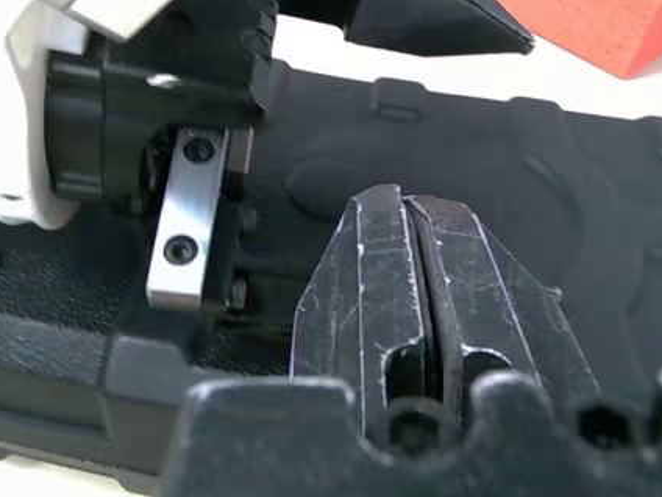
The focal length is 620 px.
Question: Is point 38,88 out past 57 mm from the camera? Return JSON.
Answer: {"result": true}

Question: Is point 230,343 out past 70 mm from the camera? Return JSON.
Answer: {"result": true}

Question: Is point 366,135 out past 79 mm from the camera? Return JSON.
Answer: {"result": true}

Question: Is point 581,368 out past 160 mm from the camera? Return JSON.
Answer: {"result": false}

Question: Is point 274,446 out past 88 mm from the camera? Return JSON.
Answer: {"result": false}

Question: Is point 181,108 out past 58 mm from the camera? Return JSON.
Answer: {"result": true}

